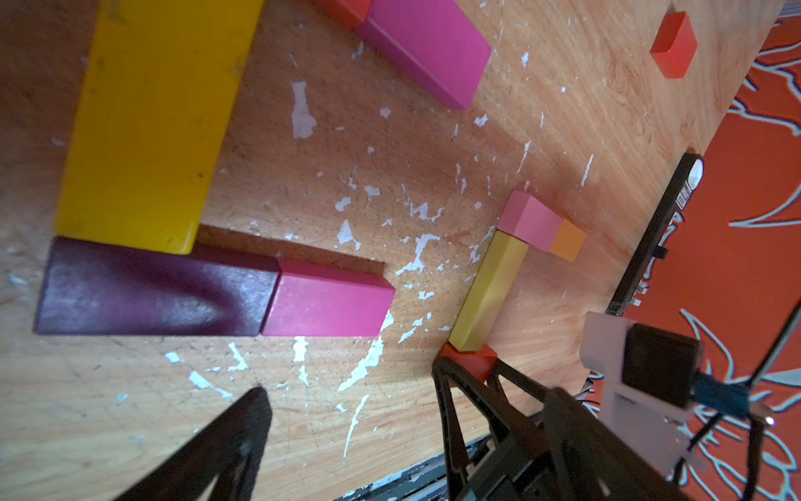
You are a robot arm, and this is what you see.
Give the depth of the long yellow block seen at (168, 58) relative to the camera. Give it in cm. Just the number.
7.3
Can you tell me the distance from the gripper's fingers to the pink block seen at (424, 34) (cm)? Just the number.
12.7
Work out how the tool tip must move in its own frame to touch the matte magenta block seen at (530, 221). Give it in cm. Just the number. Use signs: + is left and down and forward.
[-8.9, -1.0, 12.2]
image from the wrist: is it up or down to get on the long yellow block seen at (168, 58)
up
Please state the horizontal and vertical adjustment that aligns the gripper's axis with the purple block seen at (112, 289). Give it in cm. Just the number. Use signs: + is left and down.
[8.7, -3.9]
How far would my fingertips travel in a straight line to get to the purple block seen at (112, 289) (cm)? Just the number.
9.5
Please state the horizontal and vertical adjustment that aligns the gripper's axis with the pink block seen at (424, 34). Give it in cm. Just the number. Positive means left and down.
[-0.7, -10.6]
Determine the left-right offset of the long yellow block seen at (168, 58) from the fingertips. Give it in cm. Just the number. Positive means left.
6.2
